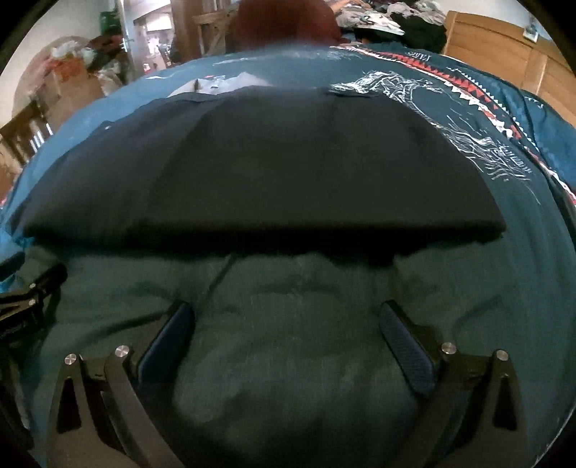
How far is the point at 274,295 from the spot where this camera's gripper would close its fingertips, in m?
0.040

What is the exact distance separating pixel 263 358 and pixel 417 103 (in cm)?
33.1

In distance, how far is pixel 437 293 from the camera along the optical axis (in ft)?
0.278

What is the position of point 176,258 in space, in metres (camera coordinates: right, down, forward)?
(-0.055, 0.008, 0.102)

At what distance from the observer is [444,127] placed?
181 millimetres

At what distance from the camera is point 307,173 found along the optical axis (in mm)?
109

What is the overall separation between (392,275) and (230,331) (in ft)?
0.254

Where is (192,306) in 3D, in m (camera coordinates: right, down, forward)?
(-0.043, 0.030, 0.094)

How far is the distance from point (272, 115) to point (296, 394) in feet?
0.576

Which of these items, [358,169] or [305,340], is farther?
[358,169]

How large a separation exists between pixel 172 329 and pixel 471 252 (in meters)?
0.153

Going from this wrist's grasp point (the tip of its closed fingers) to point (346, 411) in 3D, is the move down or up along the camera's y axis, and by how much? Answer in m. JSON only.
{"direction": "down", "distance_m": 0.027}

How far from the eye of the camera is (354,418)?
0.062 meters

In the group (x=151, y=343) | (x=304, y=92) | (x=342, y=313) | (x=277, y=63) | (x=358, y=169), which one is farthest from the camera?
(x=277, y=63)

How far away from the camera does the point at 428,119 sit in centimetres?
19.5

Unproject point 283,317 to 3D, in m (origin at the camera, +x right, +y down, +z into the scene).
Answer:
(-0.001, 0.030, 0.087)

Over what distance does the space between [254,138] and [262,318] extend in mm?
104

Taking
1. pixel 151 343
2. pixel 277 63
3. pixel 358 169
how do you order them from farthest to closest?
pixel 277 63 → pixel 358 169 → pixel 151 343

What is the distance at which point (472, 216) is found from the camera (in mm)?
90

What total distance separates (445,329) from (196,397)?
0.109 m

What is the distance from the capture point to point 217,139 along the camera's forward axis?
0.125 m

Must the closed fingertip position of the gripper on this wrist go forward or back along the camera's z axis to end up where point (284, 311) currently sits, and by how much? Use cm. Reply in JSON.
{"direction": "back", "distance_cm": 4.1}

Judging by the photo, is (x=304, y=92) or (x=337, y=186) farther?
(x=304, y=92)

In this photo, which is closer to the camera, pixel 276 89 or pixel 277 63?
pixel 276 89

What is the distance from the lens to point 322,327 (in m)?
0.085

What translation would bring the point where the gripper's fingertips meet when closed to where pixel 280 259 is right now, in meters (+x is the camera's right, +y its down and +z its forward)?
(-0.003, -0.029, -0.031)

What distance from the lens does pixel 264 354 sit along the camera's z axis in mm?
79
